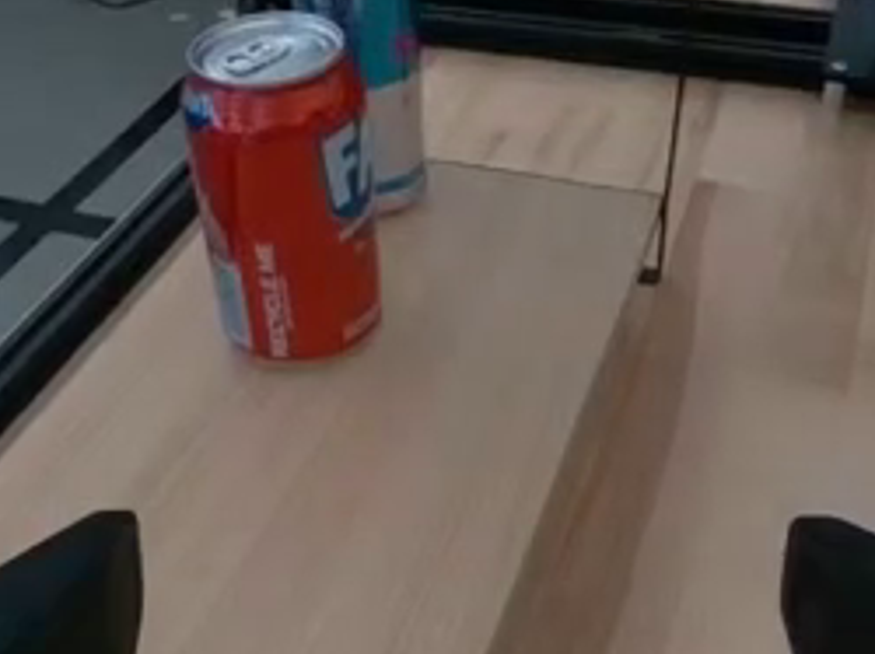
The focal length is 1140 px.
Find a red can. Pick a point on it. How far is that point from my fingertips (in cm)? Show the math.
Where the fingertips would meet: at (493, 580), depth ≈ 11.0 cm
Red can: at (267, 96), depth ≈ 37.2 cm
Ahead = object depth − fingertip depth = 37.2 − 11.0 = 26.2 cm
Right of the fingertips ≈ -5.0 cm
Down from the fingertips ≈ -11.3 cm
Distance = √(ahead² + right² + down²) = √(26.2² + (-5.0)² + (-11.3)²) = 29.0 cm
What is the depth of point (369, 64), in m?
0.471
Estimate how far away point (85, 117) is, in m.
2.646
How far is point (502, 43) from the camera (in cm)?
74.7
